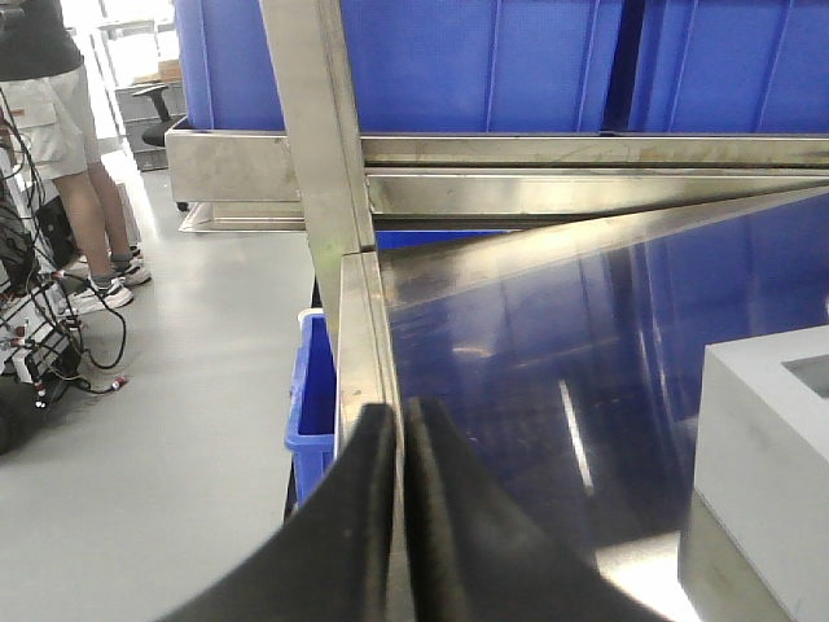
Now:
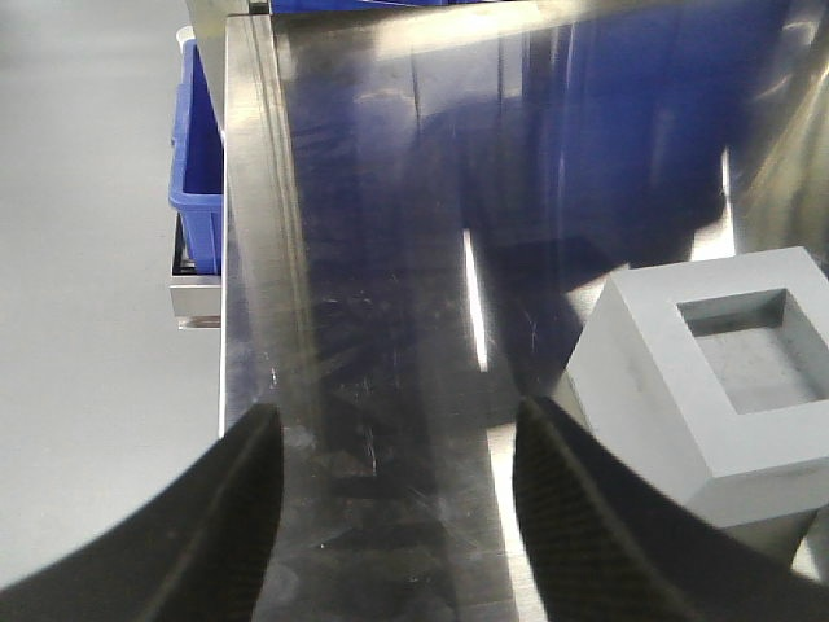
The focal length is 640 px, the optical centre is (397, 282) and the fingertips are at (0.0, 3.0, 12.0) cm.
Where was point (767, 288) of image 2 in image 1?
out of view
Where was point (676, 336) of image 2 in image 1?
[789, 386]
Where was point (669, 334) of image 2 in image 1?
[781, 385]
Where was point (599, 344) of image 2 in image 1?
[715, 428]
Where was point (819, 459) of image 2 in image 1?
out of view
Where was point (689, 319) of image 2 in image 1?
[802, 378]
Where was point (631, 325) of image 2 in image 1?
[740, 386]
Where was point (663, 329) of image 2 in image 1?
[774, 381]
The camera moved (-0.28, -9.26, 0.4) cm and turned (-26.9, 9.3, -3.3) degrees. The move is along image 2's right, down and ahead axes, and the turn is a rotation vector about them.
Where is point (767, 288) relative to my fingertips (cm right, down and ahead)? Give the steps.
Match in image 1: out of view, so can't triangulate
Depth ~ 26.1 cm
Right of the camera = (x - centre x) * depth / focal length = (767 - 397) * 26.1 / 640 = 15.1 cm
Down from the camera = (y - centre y) * depth / focal length = (288 - 282) * 26.1 / 640 = 0.2 cm
Offset = (right, down, depth) - fingertips = (15.1, 0.2, 26.1) - (0.0, 3.0, 12.0) = (15.1, -2.8, 14.1) cm
If I closed now, would that point be between the fingertips? no
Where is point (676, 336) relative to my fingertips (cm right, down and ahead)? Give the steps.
Match in image 1: (789, 386)
Lens distortion: small
Without the rotation = (789, 386) rotated by (26.9, -9.3, 3.3) degrees = (668, 101)
Shift in y = 101 - 336 = -235 px
Pixels from centre = 101 - 282 = -181 px
Depth = (focal length * move down - pixels from centre * move ahead) / shift = (640 * (-9.26) - (-181) * 0.4) / (-235) = (-5926.4 - (-72.4)) / (-235) = -5854 / (-235) = 24.9 cm
Right of the camera = (x - centre x) * depth / focal length = (676 - 397) * 24.9 / 640 = 10.9 cm
Down from the camera = (y - centre y) * depth / focal length = (336 - 282) * 24.9 / 640 = 2.1 cm
Offset = (right, down, depth) - fingertips = (10.9, 2.1, 24.9) - (0.0, 3.0, 12.0) = (10.9, -0.9, 12.9) cm
If I closed now, would that point be between the fingertips? no
